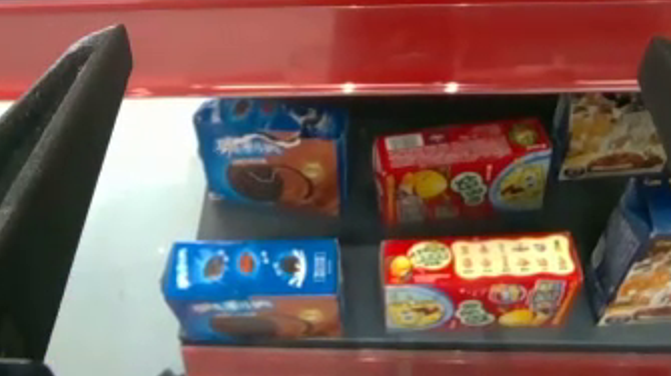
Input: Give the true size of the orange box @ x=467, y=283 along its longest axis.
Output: 5.5 inches
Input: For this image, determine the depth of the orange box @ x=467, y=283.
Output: 18.4 inches
